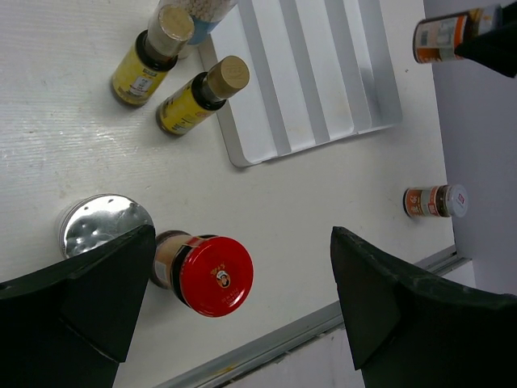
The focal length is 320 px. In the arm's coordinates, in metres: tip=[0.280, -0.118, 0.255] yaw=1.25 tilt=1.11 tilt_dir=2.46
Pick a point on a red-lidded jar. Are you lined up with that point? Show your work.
Red-lidded jar: pixel (214, 276)
Going straight down, the gripper lands at: (124, 232)
Gap right in the image ≈ 0.043 m
Gap up in the image ≈ -0.035 m
Image right, in the arm's axes = (cos(yaw), sin(yaw)) = (cos(1.25), sin(1.25)) = (0.315, 0.949)
Image up, in the arm's axes = (-sin(yaw), cos(yaw)) = (-0.949, 0.315)
Move = gap right · image right + gap up · image up = 0.043 · (0.315, 0.949) + (-0.035) · (-0.949, 0.315) = (0.047, 0.030) m
Target = tip + move = (0.280, -0.118) + (0.047, 0.030) = (0.327, -0.088) m
Distance to move = √(0.047² + 0.030²) = 0.056 m
Lined up (within 0.02 m)? 0.056 ≥ 0.02, so no
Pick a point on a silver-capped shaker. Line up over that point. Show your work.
Silver-capped shaker: pixel (100, 225)
Going straight down, the gripper lands at: (124, 232)
Gap right in the image ≈ -0.046 m
Gap up in the image ≈ 0.005 m
Image right, in the arm's axes = (cos(yaw), sin(yaw)) = (cos(1.25), sin(1.25)) = (0.315, 0.949)
Image up, in the arm's axes = (-sin(yaw), cos(yaw)) = (-0.949, 0.315)
Move = gap right · image right + gap up · image up = -0.046 · (0.315, 0.949) + 0.005 · (-0.949, 0.315) = (-0.019, -0.042) m
Target = tip + move = (0.280, -0.118) + (-0.019, -0.042) = (0.261, -0.160) m
Distance to move = √((-0.019)² + (-0.042)²) = 0.046 m
Lined up already (within 0.02 m)? 0.046 ≥ 0.02, so no
